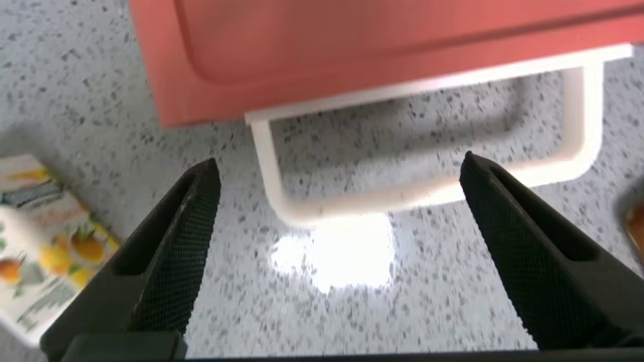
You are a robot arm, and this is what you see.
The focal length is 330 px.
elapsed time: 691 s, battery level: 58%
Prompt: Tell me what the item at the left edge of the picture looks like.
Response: It looks like a white packet or cloth with a yellow and orange fruit-like print.

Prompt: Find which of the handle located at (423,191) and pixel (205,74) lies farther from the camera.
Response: Between the handle located at (423,191) and pixel (205,74), the greater distance from the camera belongs to the handle located at (423,191).

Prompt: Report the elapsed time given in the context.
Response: The elapsed time is 691 s.

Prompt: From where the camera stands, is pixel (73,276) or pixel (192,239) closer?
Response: In the depth comparison of pixel (73,276) and pixel (192,239), the closer one is pixel (192,239).

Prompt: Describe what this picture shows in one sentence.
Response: Two black gripper fingers are positioned over a speckled grey surface, near a red object with a white handle-like loop, with a patterned item partly visible on the left.

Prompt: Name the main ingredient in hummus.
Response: Chickpeas

